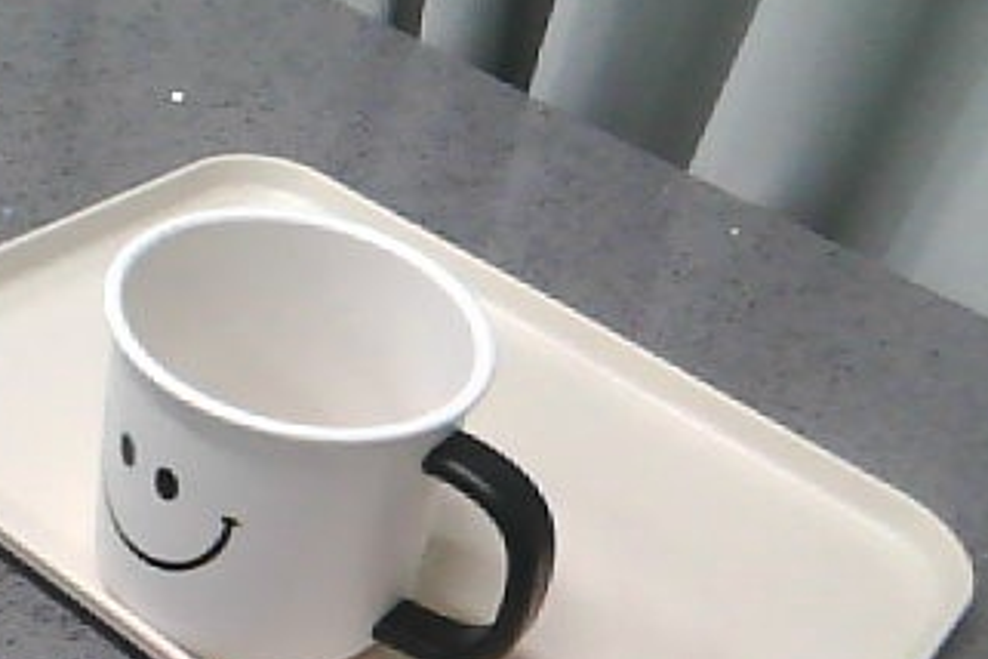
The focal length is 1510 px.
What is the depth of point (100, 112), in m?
0.60
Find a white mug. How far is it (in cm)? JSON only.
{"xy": [297, 358], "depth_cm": 41.3}
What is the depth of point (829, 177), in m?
0.64
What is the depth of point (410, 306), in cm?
38.8
